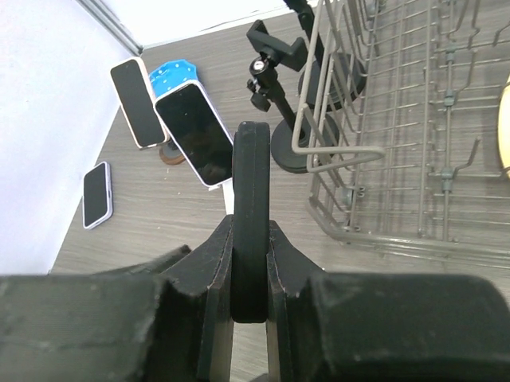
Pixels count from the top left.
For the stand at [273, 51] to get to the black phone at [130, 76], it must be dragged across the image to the left.
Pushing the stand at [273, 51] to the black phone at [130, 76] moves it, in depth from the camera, farther
